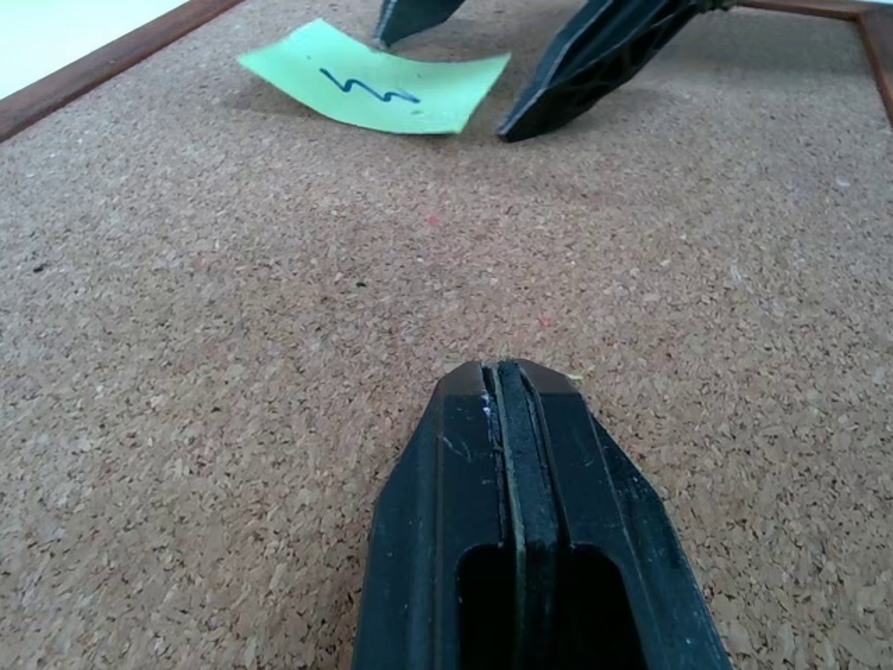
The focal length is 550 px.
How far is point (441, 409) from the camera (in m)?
0.083
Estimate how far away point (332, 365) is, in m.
0.114
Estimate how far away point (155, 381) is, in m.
0.111
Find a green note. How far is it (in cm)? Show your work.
Pixel: (364, 87)
Edge pixels: (244, 55), (480, 99)
Size in the image = √((480 - 244)² + (99 - 55)²) = 240 px
Real size ≈ 8.3 cm
Depth = focal length × real size / size in the image = 550 × 8.3 / 240 = 19.0 cm
